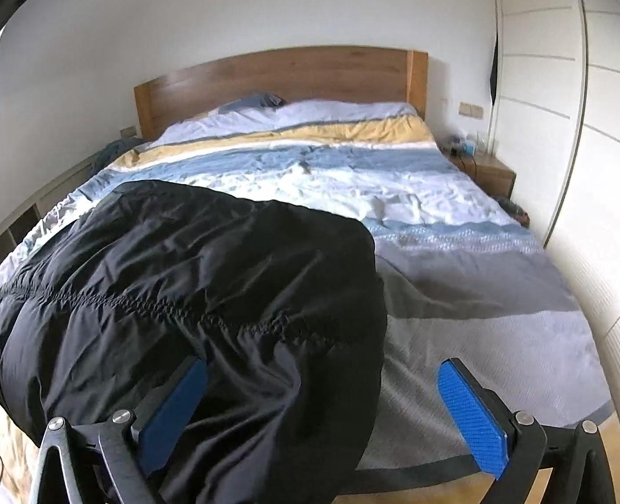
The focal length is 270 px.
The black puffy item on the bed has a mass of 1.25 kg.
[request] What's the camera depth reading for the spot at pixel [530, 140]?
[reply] 101.3 cm
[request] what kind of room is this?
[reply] It's a bedroom with a large bed in the middle.
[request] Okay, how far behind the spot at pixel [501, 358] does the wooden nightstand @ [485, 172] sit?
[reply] 93.6 cm
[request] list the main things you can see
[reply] Bed, striped bedding, black puffy fabric item, headboard, nightstand, white wardrobe doors, gripper fingers
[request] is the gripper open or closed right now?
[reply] Open, fingers wide apart
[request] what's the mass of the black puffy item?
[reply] The black puffy item has a mass of 1.25 kg.
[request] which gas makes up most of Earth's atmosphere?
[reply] Nitrogen
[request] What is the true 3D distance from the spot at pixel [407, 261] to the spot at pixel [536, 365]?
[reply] 25.2 cm
